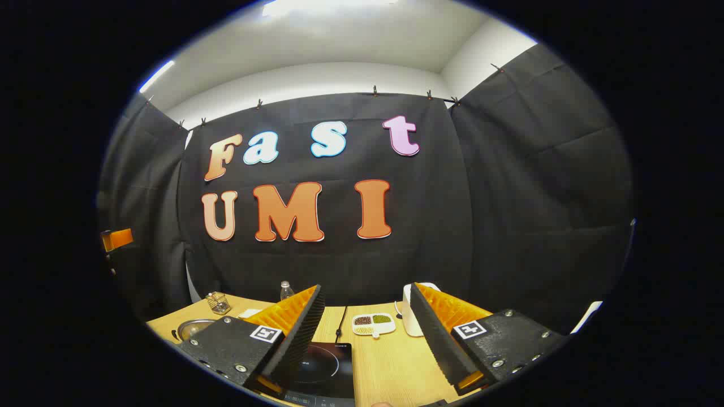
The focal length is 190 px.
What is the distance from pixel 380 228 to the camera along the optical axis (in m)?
0.848

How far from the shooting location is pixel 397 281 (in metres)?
0.827

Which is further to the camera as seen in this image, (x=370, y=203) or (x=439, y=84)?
(x=439, y=84)

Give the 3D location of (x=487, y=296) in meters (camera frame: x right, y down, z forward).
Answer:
(0.646, 0.521, 0.661)

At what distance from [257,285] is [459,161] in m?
1.364

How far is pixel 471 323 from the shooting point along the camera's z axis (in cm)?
6.4

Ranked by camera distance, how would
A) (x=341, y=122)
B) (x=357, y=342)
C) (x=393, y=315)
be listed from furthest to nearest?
1. (x=341, y=122)
2. (x=393, y=315)
3. (x=357, y=342)

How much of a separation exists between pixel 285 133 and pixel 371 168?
0.537 meters

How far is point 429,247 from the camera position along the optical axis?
845mm

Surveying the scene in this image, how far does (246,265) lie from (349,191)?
2.336 ft

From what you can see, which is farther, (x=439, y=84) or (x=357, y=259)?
(x=439, y=84)

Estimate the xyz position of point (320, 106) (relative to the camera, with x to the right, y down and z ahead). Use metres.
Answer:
(-0.254, -0.692, 0.907)

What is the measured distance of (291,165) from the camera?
0.850 meters

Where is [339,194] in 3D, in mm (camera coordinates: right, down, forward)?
(-112, -75, 853)

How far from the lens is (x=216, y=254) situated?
2.483 feet

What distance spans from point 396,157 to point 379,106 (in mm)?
406

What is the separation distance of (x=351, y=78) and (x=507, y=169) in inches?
51.67

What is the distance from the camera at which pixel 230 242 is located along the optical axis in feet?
2.540

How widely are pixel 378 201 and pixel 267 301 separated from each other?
2.832ft

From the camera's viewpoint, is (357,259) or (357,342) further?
(357,259)

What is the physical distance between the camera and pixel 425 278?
2.725 ft

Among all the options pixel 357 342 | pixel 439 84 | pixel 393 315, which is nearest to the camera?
pixel 357 342

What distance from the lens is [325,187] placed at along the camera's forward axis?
2.791 ft
